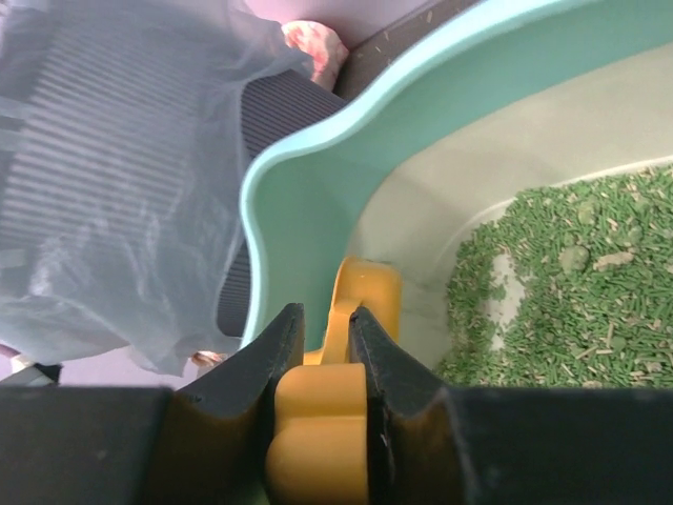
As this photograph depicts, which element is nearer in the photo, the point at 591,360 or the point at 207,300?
the point at 591,360

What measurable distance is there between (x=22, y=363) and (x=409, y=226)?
0.31 metres

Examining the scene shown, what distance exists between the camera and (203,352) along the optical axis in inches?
13.05

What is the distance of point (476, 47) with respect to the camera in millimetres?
156

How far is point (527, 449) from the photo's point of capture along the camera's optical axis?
1.24 inches

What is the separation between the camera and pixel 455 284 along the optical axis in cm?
31.6

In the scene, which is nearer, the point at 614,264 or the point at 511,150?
the point at 614,264

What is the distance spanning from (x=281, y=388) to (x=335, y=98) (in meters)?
0.36

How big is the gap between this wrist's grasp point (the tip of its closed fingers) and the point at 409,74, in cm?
9.2

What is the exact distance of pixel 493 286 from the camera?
28.7cm

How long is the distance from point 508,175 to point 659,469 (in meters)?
0.27

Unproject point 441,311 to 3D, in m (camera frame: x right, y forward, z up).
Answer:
(0.073, 0.316, -0.041)

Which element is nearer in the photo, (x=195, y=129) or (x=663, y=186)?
(x=663, y=186)

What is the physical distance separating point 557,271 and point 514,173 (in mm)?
64

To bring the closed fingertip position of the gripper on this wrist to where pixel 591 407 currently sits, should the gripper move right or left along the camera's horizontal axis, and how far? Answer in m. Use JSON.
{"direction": "right", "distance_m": 0.023}

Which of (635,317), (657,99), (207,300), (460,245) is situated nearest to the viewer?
(657,99)

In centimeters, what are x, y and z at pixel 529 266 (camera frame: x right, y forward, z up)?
(11.4, 26.8, -0.8)

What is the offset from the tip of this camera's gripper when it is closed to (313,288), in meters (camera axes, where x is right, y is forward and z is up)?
(-0.010, 0.138, -0.003)

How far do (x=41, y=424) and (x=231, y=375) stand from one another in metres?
0.06

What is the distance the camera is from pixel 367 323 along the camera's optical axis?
123 mm

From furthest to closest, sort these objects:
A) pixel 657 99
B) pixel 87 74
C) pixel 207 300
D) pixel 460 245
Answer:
1. pixel 460 245
2. pixel 207 300
3. pixel 87 74
4. pixel 657 99

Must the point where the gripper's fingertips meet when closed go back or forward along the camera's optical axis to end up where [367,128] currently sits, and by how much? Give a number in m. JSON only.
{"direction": "forward", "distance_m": 0.073}

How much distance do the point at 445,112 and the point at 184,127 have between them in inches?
5.75

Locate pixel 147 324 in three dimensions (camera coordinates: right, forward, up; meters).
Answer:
(-0.117, 0.281, -0.045)

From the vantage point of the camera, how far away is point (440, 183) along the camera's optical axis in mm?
296

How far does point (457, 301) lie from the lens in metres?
0.31

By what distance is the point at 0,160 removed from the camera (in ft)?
0.70
